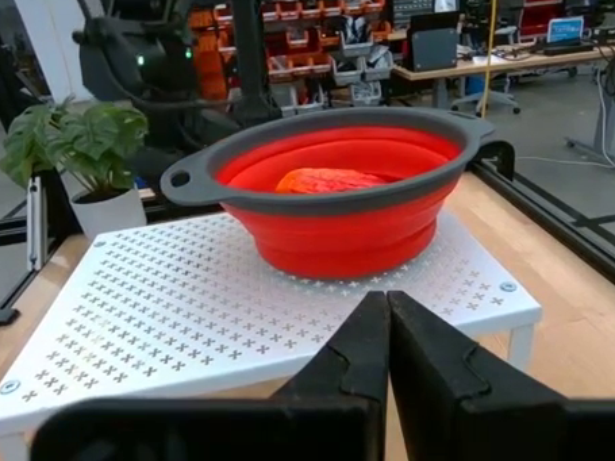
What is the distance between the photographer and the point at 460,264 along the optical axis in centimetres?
30.0

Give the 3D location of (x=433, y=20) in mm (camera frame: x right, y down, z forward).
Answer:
(623, -1036, 2107)

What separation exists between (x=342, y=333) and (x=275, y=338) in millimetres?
191

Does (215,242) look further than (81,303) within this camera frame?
Yes

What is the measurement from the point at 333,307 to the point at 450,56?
2.223 m

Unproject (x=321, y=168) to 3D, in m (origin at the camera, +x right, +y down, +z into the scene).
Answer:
(0.013, -0.057, 0.404)

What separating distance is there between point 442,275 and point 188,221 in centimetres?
24.7

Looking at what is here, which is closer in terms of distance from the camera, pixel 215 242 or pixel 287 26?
pixel 215 242

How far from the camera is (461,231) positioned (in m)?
0.338

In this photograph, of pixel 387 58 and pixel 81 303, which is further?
pixel 387 58

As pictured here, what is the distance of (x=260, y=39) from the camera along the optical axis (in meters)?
0.695

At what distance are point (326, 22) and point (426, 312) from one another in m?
2.292

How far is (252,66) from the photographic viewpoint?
697mm

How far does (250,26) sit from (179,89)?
0.794 feet

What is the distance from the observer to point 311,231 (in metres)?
0.258

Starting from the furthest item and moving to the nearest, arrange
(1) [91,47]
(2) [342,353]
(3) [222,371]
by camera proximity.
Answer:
(1) [91,47] > (3) [222,371] > (2) [342,353]

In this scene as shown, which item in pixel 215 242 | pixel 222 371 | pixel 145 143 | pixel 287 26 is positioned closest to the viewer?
pixel 222 371

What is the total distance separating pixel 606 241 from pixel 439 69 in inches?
46.00

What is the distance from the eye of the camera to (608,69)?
248.8 centimetres

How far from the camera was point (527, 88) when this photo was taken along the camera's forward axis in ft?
15.488

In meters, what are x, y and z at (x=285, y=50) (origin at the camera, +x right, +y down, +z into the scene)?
(-0.106, -0.921, 2.246)

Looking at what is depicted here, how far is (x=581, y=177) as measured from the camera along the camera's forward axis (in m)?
2.578

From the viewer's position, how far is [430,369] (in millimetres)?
66
